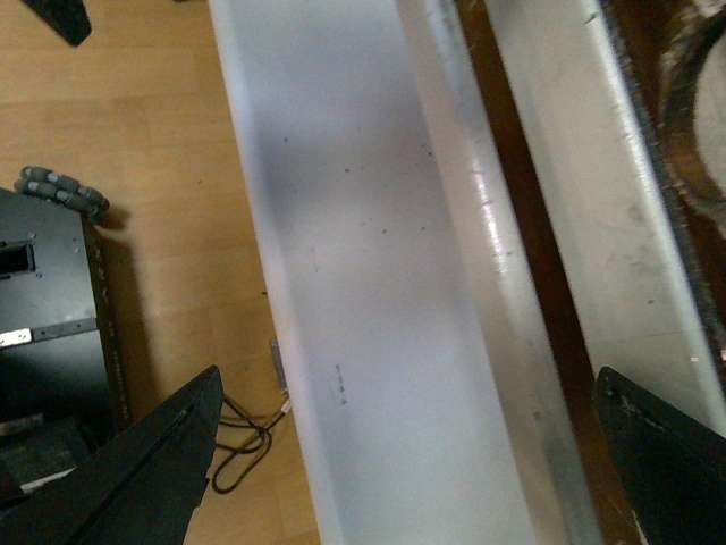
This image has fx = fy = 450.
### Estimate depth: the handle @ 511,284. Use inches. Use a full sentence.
The distance from the camera to the handle @ 511,284 is 5 inches.

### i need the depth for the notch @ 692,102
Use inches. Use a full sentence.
The range from the camera to the notch @ 692,102 is 3 inches.

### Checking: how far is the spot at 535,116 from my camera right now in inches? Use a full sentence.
The range from the camera to the spot at 535,116 is 4 inches.

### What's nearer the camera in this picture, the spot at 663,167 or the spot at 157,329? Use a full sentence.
In this photo, of the spot at 663,167 and the spot at 157,329, the one closer to the camera is the spot at 663,167.

